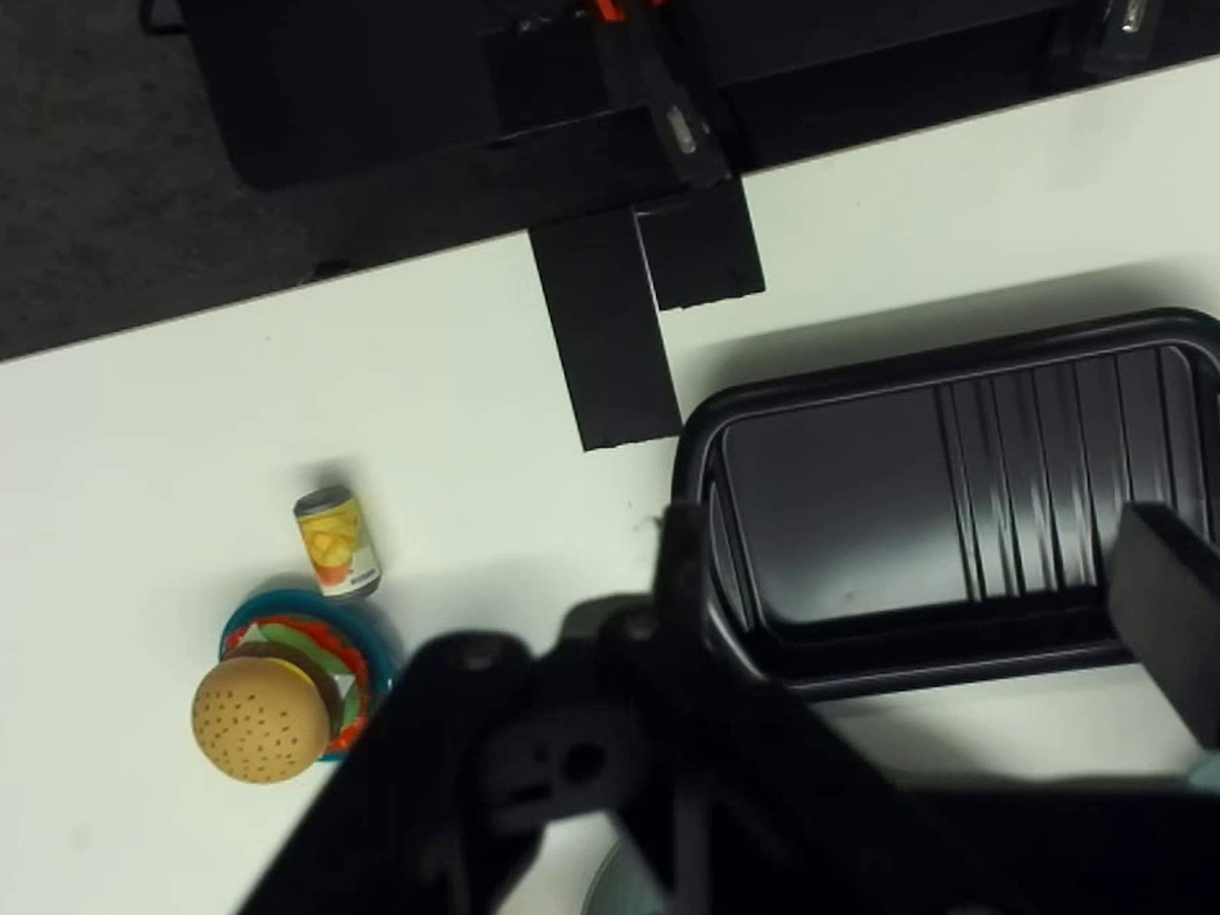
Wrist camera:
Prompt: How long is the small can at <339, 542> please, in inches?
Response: 2.3 in.

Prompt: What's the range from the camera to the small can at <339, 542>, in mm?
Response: 495 mm.

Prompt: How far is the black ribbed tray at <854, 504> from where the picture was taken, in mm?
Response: 472 mm.

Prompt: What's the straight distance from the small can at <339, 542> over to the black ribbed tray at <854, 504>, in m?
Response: 0.253 m.

